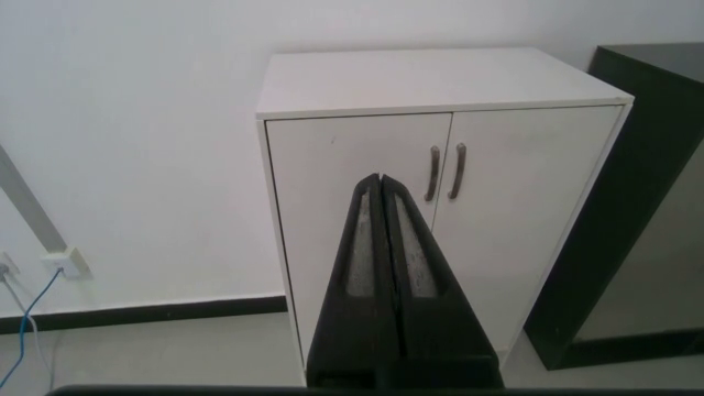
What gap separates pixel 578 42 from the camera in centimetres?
80.1

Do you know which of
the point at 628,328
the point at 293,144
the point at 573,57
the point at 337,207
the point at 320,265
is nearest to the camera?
the point at 293,144

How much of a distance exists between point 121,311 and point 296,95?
101.5 cm

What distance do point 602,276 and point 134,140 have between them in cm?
112.2

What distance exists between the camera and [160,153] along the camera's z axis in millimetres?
844

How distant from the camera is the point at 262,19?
0.705 metres

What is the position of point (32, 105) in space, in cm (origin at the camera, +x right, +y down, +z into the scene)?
(-66.7, -20.7, 75.2)

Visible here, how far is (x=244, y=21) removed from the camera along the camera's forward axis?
704 millimetres

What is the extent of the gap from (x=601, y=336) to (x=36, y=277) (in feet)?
5.328

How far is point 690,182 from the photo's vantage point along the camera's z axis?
0.665 m

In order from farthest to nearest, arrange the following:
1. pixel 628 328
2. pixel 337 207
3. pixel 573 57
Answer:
1. pixel 628 328
2. pixel 573 57
3. pixel 337 207

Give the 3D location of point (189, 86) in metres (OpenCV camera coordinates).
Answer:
(-0.340, -0.249, 0.763)

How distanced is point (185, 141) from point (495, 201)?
0.686 meters

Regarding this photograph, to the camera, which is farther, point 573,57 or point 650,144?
point 573,57

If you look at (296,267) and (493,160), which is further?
(296,267)

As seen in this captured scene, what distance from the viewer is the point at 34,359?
109.6 centimetres

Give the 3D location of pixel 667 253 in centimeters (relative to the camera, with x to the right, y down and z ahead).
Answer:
(71.5, 11.4, 79.6)

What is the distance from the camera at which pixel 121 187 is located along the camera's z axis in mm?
886

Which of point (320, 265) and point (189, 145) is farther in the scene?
point (189, 145)

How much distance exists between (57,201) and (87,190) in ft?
0.286

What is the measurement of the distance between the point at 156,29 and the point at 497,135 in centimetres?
66.4

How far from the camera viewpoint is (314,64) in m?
0.670

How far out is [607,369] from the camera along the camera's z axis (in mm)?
1100
